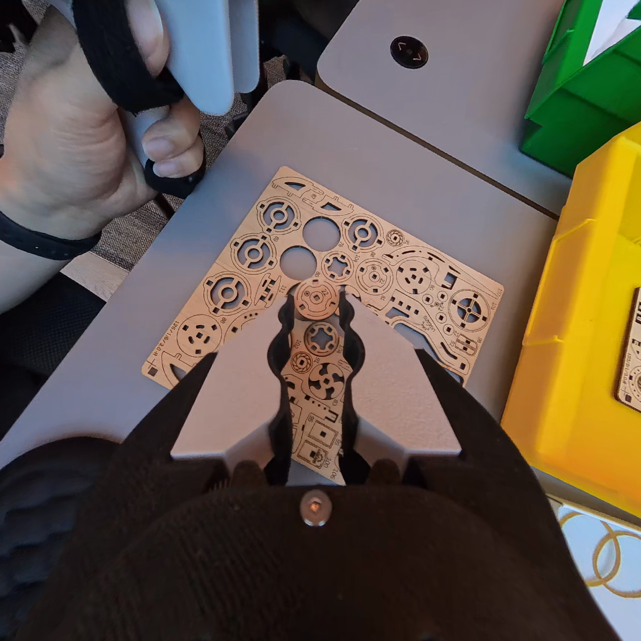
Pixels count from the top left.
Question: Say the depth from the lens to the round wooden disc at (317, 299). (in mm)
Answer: Approximately 154 mm.

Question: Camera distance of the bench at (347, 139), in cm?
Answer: Approximately 20.5 cm.

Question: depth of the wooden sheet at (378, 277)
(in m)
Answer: Approximately 0.184 m.

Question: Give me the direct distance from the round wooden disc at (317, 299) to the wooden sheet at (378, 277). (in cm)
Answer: Approximately 5.4 cm.

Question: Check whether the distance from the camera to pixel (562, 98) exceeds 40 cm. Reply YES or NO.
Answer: NO.

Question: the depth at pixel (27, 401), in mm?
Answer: Approximately 268 mm.

